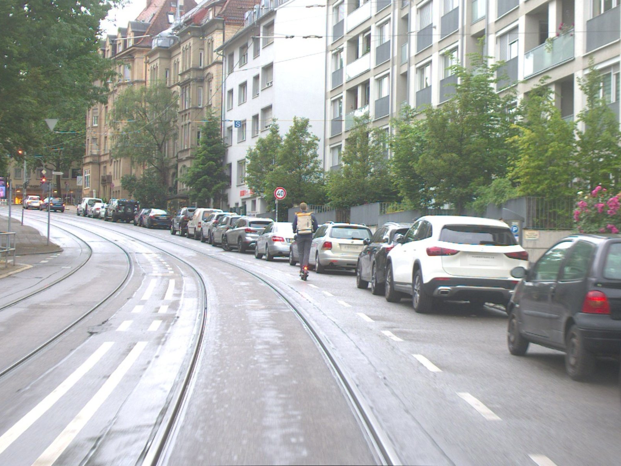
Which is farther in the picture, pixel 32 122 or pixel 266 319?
pixel 32 122

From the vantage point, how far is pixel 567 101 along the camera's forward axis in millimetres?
44300

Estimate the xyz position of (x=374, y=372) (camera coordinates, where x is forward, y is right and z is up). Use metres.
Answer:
(12.59, 0.61, -1.31)

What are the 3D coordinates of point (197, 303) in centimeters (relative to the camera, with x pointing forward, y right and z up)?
(2169, -184, -115)

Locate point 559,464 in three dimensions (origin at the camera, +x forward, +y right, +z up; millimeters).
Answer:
(8326, 1555, -1440)

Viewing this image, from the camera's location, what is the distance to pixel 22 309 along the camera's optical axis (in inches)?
790

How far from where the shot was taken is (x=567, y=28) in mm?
44436

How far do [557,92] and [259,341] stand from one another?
1158 inches

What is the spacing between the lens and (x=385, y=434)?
9.28 metres

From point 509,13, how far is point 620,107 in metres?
15.4

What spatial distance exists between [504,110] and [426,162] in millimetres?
2993

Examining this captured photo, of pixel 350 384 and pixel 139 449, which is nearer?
pixel 139 449

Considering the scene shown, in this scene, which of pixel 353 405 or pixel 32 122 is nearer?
pixel 353 405

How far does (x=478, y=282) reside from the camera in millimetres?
21141

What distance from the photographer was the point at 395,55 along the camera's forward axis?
68.7m

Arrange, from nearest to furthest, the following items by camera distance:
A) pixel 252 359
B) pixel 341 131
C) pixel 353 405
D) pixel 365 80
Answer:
pixel 353 405, pixel 252 359, pixel 365 80, pixel 341 131

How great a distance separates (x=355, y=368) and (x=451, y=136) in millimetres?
29469

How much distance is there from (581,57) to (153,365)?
31937mm

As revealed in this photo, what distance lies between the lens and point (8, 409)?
10.3m

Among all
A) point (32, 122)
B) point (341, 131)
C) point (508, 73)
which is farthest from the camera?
point (341, 131)

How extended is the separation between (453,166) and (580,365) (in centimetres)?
2861

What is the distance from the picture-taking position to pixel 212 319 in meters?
18.4

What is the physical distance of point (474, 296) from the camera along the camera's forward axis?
21403mm
